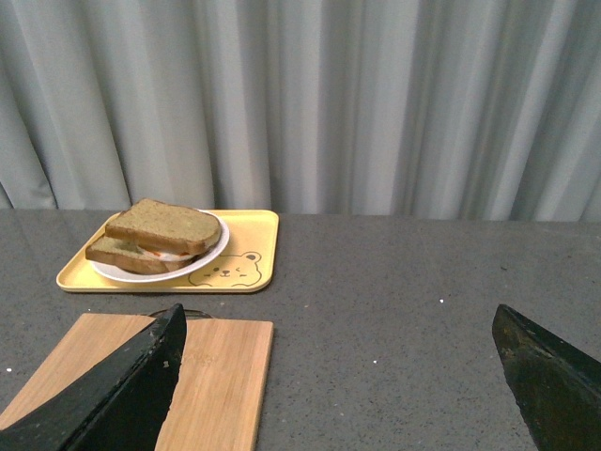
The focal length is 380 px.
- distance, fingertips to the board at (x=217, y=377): 31.7 centimetres
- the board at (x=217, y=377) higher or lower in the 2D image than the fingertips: lower
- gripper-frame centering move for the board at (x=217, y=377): 9.3 centimetres left, 24.7 centimetres down
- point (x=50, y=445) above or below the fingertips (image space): below
